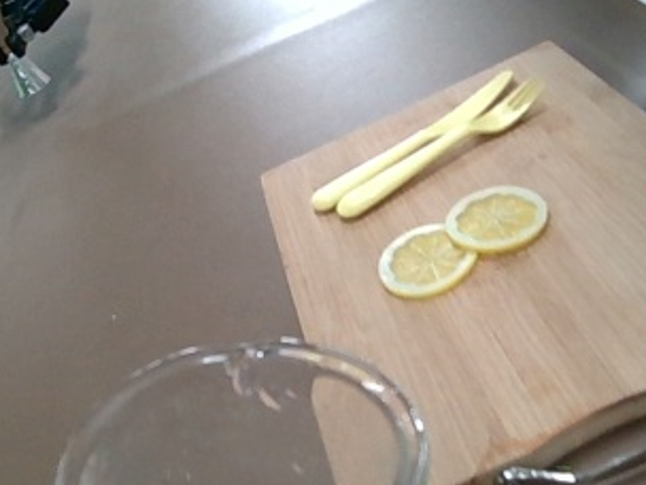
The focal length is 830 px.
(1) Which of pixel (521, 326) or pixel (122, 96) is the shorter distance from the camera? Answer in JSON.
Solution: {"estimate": "pixel (521, 326)"}
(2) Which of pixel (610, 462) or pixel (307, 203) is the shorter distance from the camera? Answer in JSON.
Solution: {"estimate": "pixel (610, 462)"}
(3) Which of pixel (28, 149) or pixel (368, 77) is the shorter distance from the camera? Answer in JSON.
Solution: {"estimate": "pixel (368, 77)"}
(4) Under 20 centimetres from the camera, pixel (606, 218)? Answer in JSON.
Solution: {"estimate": false}
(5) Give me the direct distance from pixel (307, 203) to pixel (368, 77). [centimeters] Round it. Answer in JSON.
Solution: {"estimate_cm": 20}
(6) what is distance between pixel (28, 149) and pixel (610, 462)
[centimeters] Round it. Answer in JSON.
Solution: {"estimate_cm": 74}
